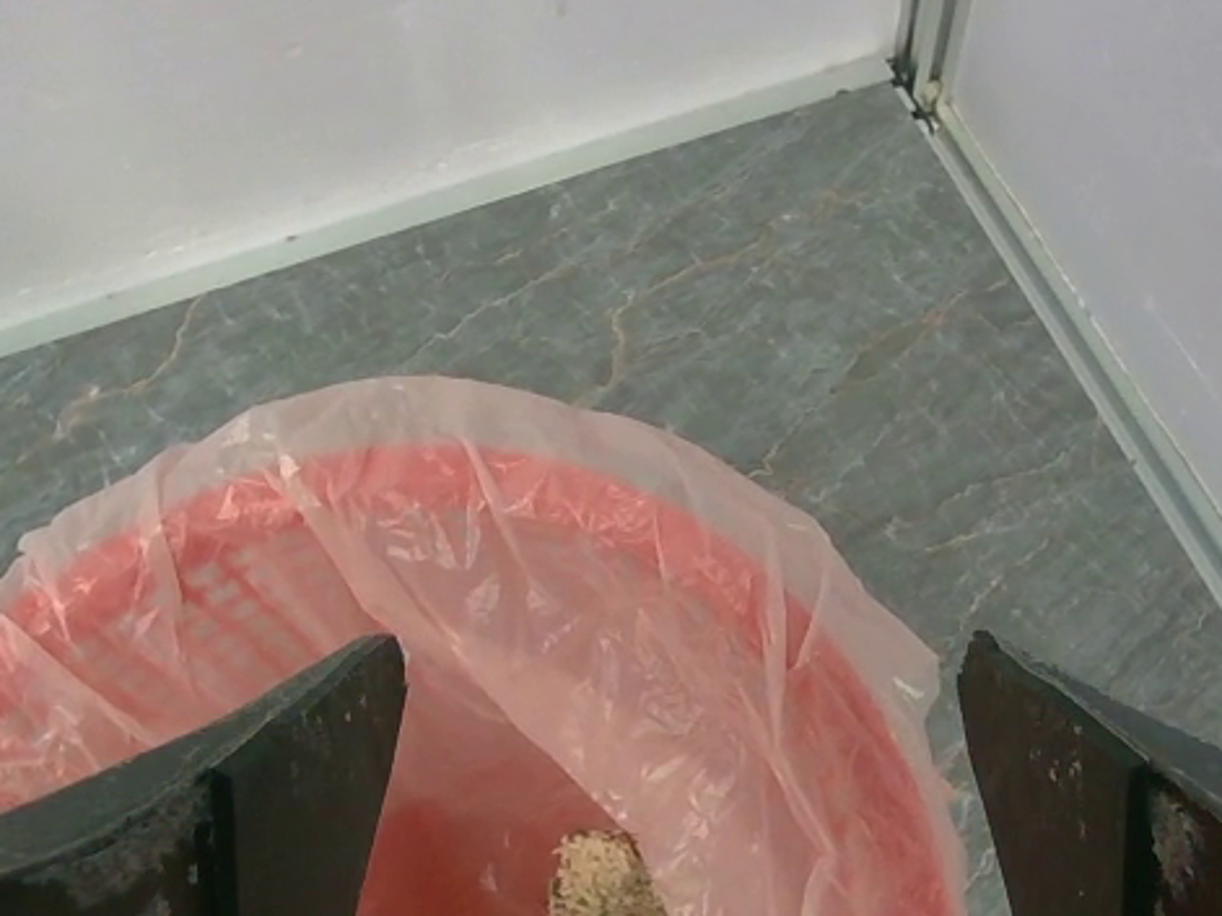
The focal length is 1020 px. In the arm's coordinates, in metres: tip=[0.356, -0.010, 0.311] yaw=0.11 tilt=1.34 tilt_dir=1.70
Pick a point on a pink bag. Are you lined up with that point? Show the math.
Pink bag: at (652, 655)
Where the gripper would land if it went straight down: (716, 833)
Gap right in the image ≈ -0.015 m
Gap up in the image ≈ 0.042 m
Image right, in the arm's axes = (cos(yaw), sin(yaw)) = (cos(0.11), sin(0.11)) = (0.994, 0.110)
Image up, in the arm's axes = (-sin(yaw), cos(yaw)) = (-0.110, 0.994)
Move = gap right × image right + gap up × image up = -0.015 × (0.994, 0.110) + 0.042 × (-0.110, 0.994) = (-0.020, 0.040) m
New position = tip + move = (0.356, -0.010) + (-0.020, 0.040) = (0.336, 0.030) m
Length of the move = √((-0.020)² + 0.040²) = 0.045 m
Lined up (within 0.02 m)? 0.045 ≥ 0.02, so no
